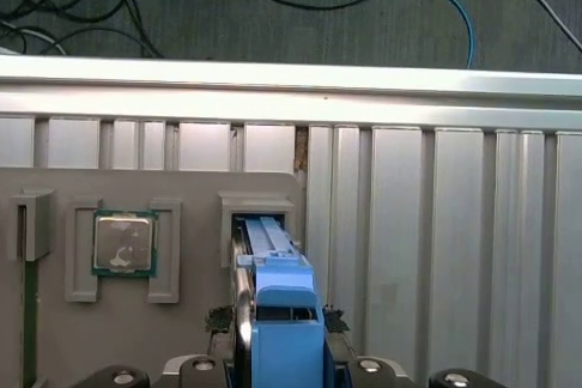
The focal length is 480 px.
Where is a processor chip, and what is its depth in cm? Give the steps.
Location: (123, 235)
Opposite edges: (123, 274), (125, 212)
Apparent size = sqrt((125 - 123)^2 + (274 - 212)^2) = 62 px
Real size: about 3.6 cm
Distance from the camera = focal length * real size / apparent size = 480 * 3.6 / 62 = 27.9 cm
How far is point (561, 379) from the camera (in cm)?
29.6
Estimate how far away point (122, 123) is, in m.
0.288
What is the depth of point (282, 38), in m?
1.120
